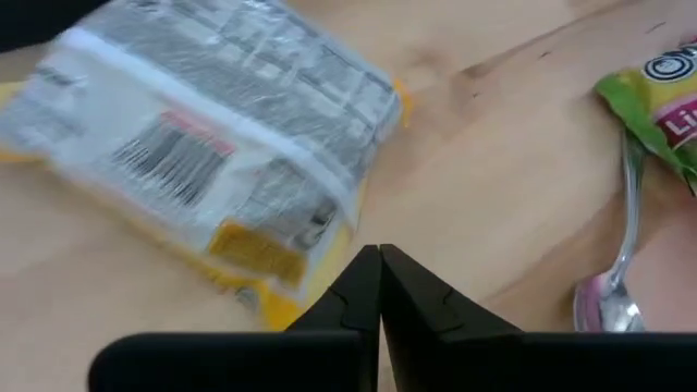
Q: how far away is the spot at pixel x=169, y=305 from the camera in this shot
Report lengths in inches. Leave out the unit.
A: 5.1
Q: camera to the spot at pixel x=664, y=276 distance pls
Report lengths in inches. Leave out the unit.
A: 7.0
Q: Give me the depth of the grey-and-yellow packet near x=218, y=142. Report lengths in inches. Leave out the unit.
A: 4.5
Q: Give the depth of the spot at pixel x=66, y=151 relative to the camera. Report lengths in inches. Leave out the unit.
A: 4.1
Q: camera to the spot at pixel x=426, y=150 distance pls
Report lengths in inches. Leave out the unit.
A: 6.9
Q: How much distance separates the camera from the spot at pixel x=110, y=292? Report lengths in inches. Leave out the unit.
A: 5.0
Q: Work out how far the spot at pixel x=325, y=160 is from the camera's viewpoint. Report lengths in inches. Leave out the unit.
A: 4.9
